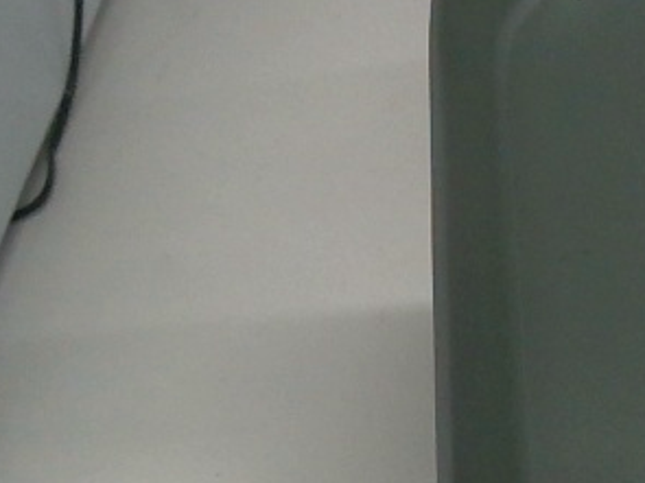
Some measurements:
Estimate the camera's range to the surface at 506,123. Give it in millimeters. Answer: 140 millimeters
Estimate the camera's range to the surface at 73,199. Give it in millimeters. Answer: 377 millimeters
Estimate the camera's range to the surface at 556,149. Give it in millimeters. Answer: 135 millimeters
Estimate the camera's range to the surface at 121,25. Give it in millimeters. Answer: 479 millimeters
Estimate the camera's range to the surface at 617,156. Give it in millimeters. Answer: 133 millimeters
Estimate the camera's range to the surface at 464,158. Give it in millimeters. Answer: 129 millimeters
